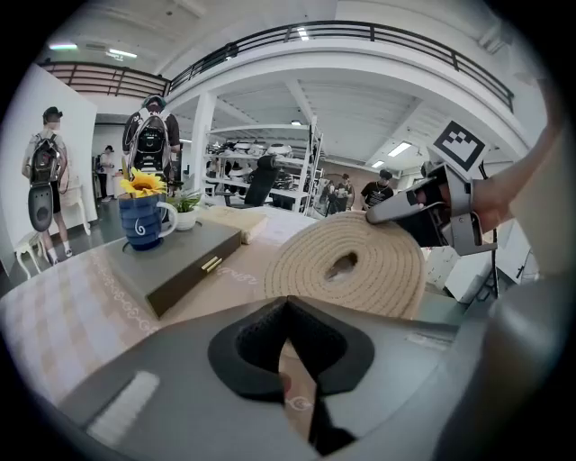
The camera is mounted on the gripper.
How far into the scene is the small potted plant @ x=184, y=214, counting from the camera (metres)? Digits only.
0.242

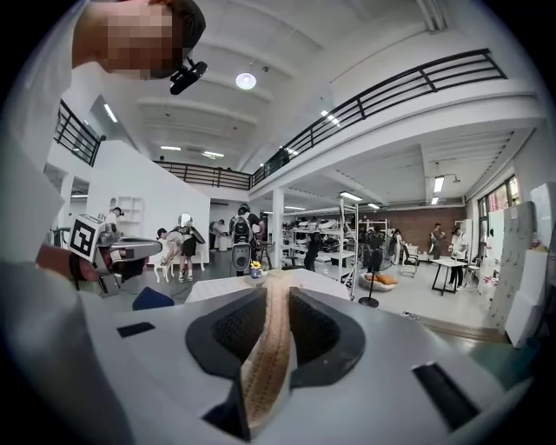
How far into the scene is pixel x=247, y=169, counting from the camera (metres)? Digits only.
8.152

